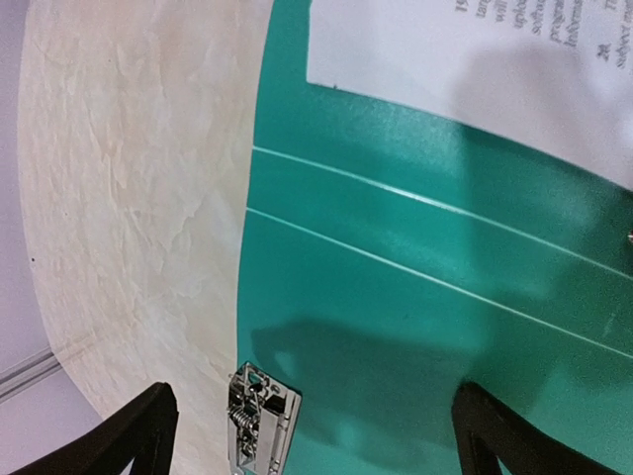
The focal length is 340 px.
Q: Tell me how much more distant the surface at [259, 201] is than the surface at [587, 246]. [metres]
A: Behind the surface at [587, 246], at a greater camera distance, sits the surface at [259, 201], by 0.044m.
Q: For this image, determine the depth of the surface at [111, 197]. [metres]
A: Relative to the camera, the surface at [111, 197] sits at a depth of 0.156m.
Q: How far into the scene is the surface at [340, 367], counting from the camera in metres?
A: The z-distance from the camera to the surface at [340, 367] is 0.109m.
